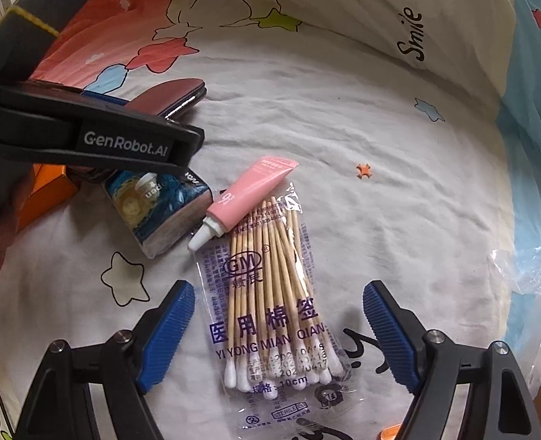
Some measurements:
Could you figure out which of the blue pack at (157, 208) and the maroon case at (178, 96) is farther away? The maroon case
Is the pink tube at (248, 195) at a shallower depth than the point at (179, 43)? Yes
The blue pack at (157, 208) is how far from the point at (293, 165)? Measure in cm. 8 cm
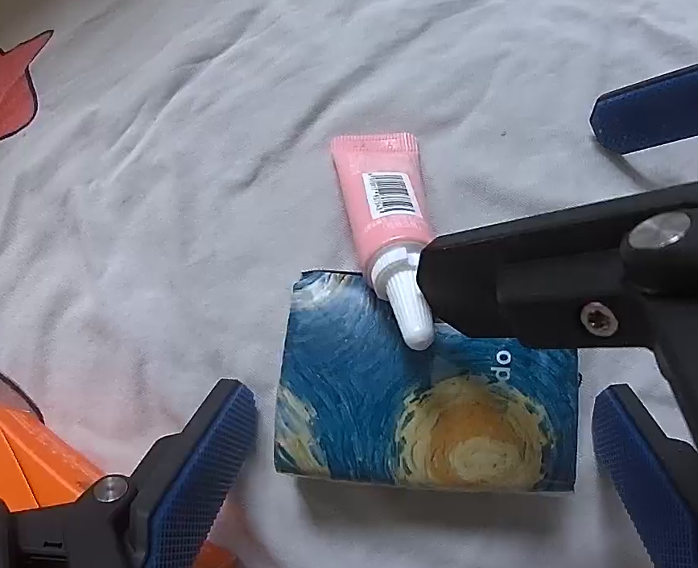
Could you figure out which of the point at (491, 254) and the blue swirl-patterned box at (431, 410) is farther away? The blue swirl-patterned box at (431, 410)
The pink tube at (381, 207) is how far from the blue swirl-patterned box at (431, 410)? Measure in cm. 5 cm
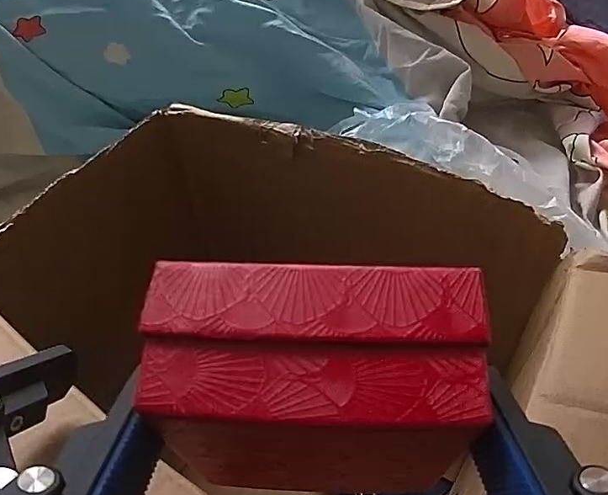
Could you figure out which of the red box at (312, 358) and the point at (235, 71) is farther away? The point at (235, 71)
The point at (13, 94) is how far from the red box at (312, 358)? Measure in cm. 48 cm
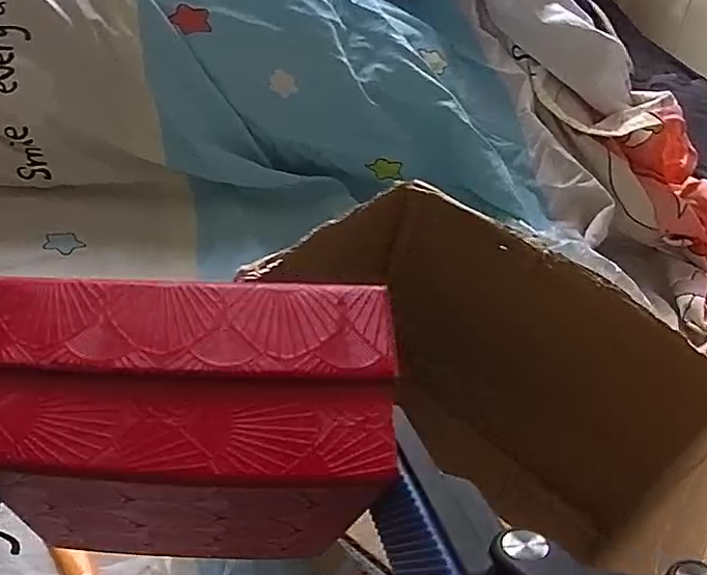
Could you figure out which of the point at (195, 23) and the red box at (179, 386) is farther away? The point at (195, 23)
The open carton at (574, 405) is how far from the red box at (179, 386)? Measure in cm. 35 cm
